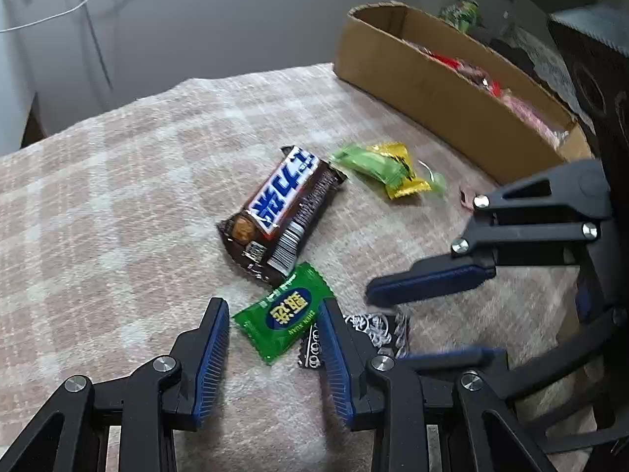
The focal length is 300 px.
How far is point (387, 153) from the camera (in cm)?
18.6
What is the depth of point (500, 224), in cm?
10.7
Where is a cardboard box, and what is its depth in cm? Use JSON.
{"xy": [376, 59], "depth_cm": 20.1}
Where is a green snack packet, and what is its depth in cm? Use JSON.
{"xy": [280, 317], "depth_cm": 12.2}
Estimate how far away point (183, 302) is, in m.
0.13
